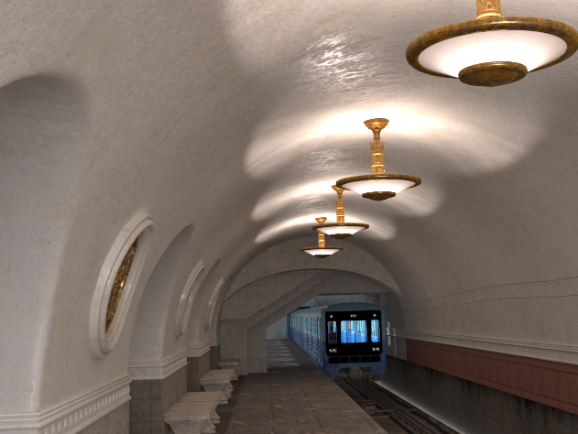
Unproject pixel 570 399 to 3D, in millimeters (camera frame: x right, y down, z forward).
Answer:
(3925, 2555, 11159)

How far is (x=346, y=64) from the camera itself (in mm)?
7106

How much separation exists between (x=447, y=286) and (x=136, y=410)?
28.8ft

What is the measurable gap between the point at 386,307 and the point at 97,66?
25.1 meters

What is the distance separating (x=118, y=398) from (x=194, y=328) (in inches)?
366

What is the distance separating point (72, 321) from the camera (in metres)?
5.68

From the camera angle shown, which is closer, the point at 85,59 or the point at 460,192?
the point at 85,59

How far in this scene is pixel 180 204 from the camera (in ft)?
26.8

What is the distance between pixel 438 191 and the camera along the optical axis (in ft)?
42.3

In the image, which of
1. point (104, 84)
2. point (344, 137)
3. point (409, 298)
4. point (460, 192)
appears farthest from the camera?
point (409, 298)

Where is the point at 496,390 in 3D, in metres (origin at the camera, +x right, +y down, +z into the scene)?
(3.91, 3.28, 15.20)

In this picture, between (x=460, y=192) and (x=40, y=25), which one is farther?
(x=460, y=192)

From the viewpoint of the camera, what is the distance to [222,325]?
25.1 metres

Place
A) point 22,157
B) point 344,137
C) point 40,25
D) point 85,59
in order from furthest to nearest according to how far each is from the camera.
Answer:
point 344,137 > point 22,157 > point 85,59 > point 40,25

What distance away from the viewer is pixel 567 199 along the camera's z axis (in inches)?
368

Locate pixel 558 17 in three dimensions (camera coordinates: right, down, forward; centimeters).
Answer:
(201, -148, 590)

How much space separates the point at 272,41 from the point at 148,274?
3549mm

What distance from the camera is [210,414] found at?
1114cm

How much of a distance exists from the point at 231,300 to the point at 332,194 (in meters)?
9.81

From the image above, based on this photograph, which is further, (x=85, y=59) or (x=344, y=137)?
(x=344, y=137)

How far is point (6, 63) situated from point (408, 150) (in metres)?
8.45

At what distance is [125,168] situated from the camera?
215 inches

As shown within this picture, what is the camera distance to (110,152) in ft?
16.2
